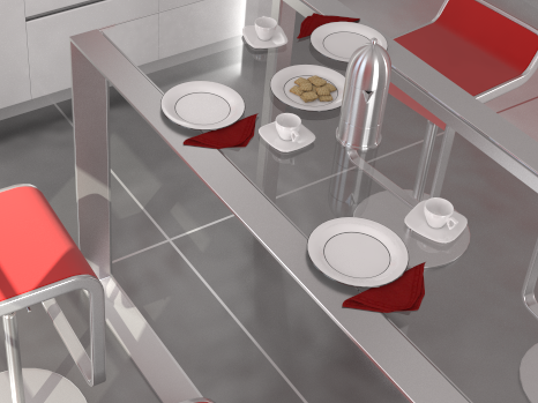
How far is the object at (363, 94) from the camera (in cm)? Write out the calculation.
Opposite edges: (374, 39), (356, 149)
Physical span ≈ 26.9 cm
Span in pixels = √((374 - 356)² + (149 - 39)²) = 111 px
Focal length ≈ 1020 px
Depth = focal length · physical span / span in pixels = 1020 · 26.9 / 111 = 247.2 cm
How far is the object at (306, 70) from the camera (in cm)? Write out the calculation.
Opposite edges: (270, 84), (343, 90)
Physical span ≈ 19.3 cm
Span in pixels = √((343 - 270)² + (90 - 84)²) = 73 px
Depth = focal length · physical span / span in pixels = 1020 · 19.3 / 73 = 269.7 cm
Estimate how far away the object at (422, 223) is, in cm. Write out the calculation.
Opposite edges: (417, 204), (455, 239)
Physical span ≈ 11.7 cm
Span in pixels = √((455 - 417)² + (239 - 204)²) = 52 px
Depth = focal length · physical span / span in pixels = 1020 · 11.7 / 52 = 229.5 cm
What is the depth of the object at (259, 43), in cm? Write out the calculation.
Opposite edges: (242, 36), (287, 39)
Physical span ≈ 12.8 cm
Span in pixels = √((287 - 242)² + (39 - 36)²) = 45 px
Depth = focal length · physical span / span in pixels = 1020 · 12.8 / 45 = 290.1 cm
